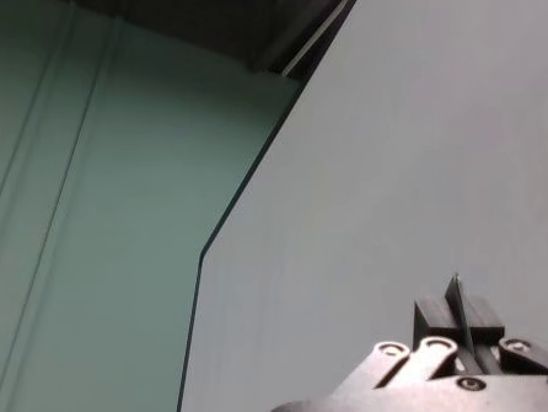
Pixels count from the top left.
Query: The point at (162, 245) nearer to the lens than the point at (514, 58)?
Result: No.
Query: The point at (23, 132) nearer to the lens than the point at (485, 108)?
Result: No.
Query: What depth does the camera see the point at (92, 117) at?
Result: 1.36 m.
Query: What's the depth to the point at (199, 143)?
Result: 1.46 m.
Query: depth from camera for the point at (52, 149)
Result: 1.29 m.
Query: Distance, the point at (52, 149) to the point at (92, 117)?
Result: 0.15 m.
Query: How distant is the point at (485, 108) from the point at (514, 58)?
Result: 0.03 m.
